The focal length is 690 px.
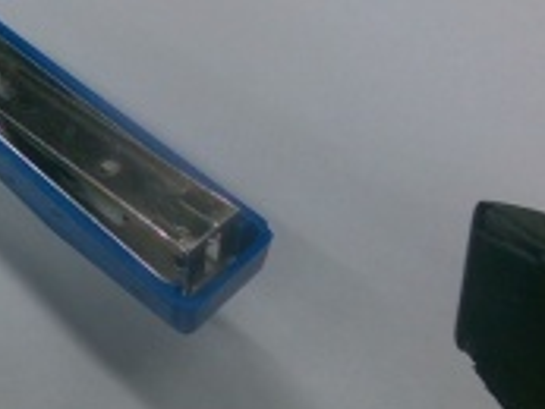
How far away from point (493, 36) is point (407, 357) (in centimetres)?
11.7

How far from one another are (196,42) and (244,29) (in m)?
0.016

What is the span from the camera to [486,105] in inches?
8.22

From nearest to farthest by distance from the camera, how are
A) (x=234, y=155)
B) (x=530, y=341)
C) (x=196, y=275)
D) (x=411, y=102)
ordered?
(x=530, y=341)
(x=196, y=275)
(x=234, y=155)
(x=411, y=102)

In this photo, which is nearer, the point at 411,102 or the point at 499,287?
the point at 499,287

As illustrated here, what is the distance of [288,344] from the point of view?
15.4 cm

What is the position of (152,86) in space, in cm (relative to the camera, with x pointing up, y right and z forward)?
(3.4, -3.4, 19.3)

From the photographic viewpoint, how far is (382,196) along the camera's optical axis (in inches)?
7.20

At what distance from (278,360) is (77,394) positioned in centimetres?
4.4

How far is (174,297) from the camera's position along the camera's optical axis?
0.116 meters

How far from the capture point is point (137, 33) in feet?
0.672

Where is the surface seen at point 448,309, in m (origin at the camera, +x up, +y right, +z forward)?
(-0.024, 0.039, 0.166)

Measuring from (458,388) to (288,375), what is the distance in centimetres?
3.6

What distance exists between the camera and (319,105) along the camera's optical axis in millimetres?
199

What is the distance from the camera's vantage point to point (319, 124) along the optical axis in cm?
19.4

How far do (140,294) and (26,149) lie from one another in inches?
1.50

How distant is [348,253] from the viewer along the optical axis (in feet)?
0.560

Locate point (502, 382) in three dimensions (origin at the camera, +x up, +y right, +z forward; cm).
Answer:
(-2.2, 2.8, 9.4)

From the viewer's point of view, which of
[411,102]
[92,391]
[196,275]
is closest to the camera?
[196,275]

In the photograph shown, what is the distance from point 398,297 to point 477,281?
0.230ft

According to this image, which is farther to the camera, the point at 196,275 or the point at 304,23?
the point at 304,23

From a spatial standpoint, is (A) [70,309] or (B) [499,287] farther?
(A) [70,309]

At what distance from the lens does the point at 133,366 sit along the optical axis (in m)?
0.144
